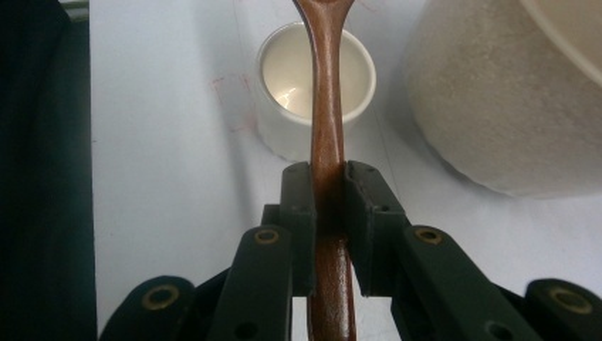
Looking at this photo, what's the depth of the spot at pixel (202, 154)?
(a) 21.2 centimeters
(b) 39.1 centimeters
a

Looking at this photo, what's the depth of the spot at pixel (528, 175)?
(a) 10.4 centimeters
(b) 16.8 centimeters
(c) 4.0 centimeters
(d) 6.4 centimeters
b

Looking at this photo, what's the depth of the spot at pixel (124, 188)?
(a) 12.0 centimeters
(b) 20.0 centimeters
b

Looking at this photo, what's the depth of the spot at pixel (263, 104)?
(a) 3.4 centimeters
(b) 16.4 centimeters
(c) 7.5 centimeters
b

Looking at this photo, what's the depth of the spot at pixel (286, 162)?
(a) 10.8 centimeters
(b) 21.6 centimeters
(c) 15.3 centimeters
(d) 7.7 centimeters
b

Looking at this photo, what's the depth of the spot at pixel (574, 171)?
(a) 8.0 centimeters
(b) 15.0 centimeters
b

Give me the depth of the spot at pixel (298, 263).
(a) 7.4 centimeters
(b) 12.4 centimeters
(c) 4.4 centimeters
a

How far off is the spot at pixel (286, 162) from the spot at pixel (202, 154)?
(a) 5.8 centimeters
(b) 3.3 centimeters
a

